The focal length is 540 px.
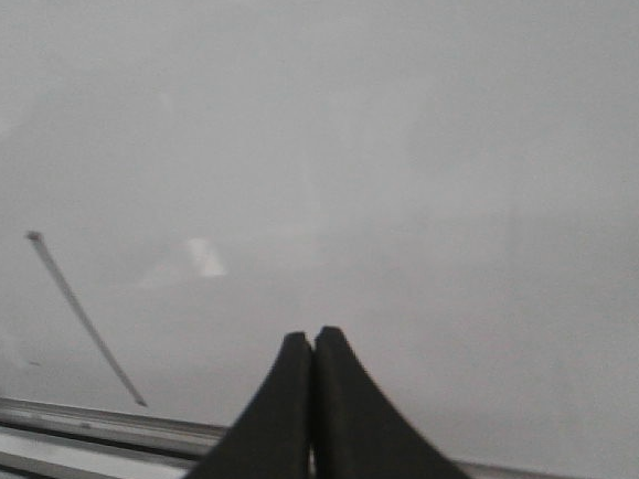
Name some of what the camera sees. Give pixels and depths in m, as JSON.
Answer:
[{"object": "whiteboard", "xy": [400, 136], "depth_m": 0.166}]

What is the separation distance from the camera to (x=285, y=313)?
217 mm

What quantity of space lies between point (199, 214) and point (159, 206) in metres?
0.017

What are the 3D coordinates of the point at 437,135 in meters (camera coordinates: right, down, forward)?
(0.036, -0.031, 0.162)

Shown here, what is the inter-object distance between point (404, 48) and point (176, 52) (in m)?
0.074

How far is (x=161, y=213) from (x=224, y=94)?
0.197ft

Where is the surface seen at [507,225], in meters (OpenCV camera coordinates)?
(0.059, -0.004, 0.170)

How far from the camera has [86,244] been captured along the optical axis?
234 mm

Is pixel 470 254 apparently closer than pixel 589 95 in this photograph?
No

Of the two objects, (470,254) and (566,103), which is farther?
(470,254)

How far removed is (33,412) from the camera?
1.156 feet

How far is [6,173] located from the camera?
227 millimetres

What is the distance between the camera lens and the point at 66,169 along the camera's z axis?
21.5cm

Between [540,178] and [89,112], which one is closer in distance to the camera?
[540,178]

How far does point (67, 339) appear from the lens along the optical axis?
28.2cm

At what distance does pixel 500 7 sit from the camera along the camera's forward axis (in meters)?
0.140

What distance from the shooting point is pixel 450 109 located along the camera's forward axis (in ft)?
0.515

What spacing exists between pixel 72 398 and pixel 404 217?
0.803ft
